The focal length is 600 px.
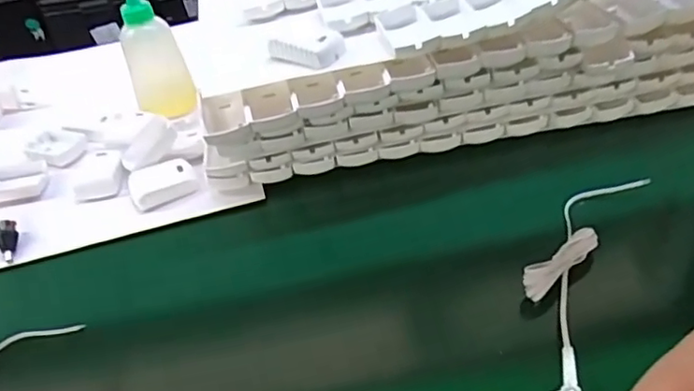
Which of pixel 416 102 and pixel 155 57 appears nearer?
pixel 416 102

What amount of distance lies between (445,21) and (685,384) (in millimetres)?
417

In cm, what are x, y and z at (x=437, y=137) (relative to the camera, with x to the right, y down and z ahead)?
(8.3, -5.3, 55.9)

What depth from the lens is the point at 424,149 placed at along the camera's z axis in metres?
0.564

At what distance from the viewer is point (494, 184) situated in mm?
563

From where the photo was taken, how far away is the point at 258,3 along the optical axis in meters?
0.591

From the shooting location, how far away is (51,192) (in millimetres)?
578

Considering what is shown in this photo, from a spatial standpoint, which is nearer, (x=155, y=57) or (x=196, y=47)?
(x=196, y=47)

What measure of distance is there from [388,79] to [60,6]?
2.315 meters

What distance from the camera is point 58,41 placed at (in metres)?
2.442

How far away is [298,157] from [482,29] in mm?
191

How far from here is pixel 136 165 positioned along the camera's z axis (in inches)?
22.93

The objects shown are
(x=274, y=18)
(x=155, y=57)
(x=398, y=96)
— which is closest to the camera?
(x=398, y=96)

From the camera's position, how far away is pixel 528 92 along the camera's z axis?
1.783ft

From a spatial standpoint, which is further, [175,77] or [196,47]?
[175,77]

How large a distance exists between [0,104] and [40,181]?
0.203m

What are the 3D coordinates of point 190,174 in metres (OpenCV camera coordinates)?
(-0.147, -0.020, 0.569)

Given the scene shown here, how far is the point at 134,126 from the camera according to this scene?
63.6 cm

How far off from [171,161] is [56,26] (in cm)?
218.6

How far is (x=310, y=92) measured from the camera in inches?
20.81

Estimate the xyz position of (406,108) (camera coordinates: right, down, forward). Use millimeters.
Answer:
(52, -75, 525)

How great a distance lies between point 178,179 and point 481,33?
30.0 centimetres

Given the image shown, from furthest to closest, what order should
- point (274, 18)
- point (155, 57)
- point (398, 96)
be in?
point (155, 57)
point (274, 18)
point (398, 96)
